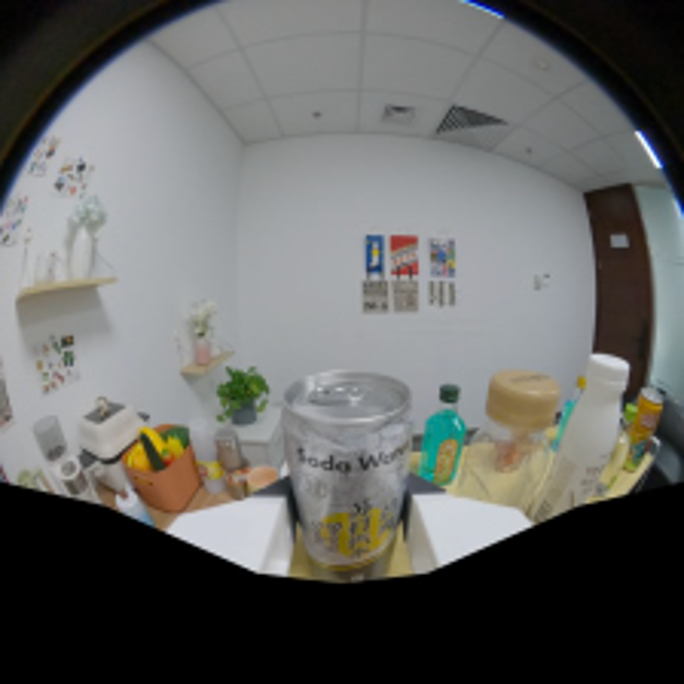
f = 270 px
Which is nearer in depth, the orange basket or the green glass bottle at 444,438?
The green glass bottle
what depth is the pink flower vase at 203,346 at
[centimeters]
About 120.7 centimeters
